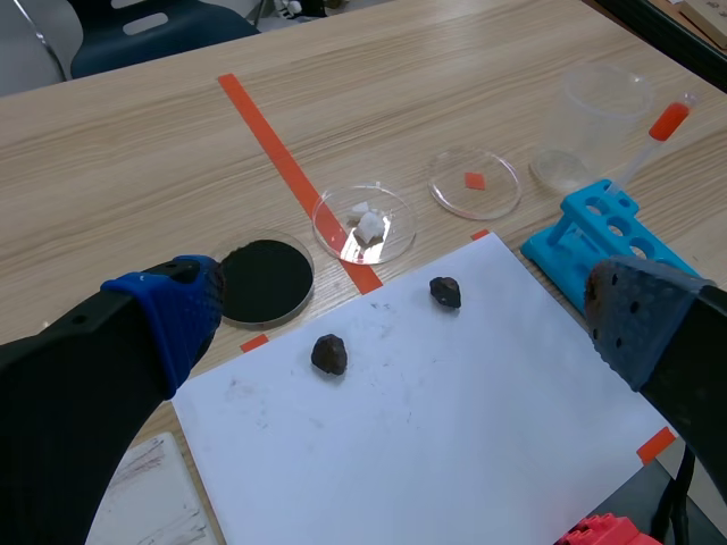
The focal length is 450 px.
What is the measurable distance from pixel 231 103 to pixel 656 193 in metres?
0.455

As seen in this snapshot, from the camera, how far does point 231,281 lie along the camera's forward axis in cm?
35.8

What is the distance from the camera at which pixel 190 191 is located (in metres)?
0.410

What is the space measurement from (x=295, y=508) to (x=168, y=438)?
9.1cm

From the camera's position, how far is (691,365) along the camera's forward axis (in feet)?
0.259

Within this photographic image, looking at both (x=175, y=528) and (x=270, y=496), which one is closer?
(x=175, y=528)

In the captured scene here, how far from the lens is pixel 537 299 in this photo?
372mm

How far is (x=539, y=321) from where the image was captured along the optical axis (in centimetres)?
36.0

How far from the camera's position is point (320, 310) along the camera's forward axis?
0.353 m

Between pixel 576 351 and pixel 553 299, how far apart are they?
4.8 cm

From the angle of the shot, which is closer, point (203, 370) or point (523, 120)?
point (203, 370)

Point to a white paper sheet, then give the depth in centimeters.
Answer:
(454,421), 31.2 centimeters

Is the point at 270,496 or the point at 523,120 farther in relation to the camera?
the point at 523,120

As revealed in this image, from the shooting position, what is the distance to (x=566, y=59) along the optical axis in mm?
574

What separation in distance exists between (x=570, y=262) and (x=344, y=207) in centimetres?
20.1

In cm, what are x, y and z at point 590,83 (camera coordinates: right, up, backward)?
(21.0, 18.7, -41.8)

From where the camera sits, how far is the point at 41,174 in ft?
1.342

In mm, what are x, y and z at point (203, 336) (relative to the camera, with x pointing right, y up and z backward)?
(-39, -13, -106)
